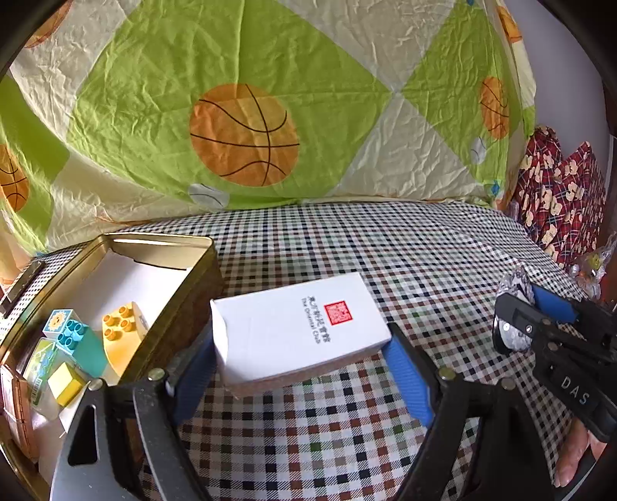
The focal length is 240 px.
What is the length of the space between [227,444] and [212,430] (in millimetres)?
14

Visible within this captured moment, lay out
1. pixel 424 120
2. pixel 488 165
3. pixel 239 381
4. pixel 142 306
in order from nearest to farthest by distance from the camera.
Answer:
pixel 239 381
pixel 142 306
pixel 424 120
pixel 488 165

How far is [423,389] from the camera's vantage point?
65 mm

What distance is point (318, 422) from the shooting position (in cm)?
12.5

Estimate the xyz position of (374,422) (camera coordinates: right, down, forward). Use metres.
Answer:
(0.047, 0.104, 0.123)

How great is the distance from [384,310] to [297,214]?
0.726 ft

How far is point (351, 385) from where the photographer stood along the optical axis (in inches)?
5.82

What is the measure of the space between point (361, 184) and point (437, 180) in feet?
0.56

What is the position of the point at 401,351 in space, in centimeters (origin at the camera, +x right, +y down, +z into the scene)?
(4.1, 3.6, 8.7)

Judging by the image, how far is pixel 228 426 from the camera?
0.394 feet

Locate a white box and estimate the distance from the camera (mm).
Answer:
[297, 328], 98 mm

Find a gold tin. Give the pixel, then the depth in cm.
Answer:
(173, 246), 22.6 cm

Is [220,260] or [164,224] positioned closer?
[220,260]

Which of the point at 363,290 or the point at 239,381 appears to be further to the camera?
the point at 363,290

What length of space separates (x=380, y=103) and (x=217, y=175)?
10.80 inches

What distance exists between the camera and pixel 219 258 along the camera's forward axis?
273 mm

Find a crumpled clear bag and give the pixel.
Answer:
(594, 265)

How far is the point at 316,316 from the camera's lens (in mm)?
102

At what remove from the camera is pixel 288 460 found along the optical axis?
10.4cm

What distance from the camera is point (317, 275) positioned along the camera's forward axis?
24.8 cm
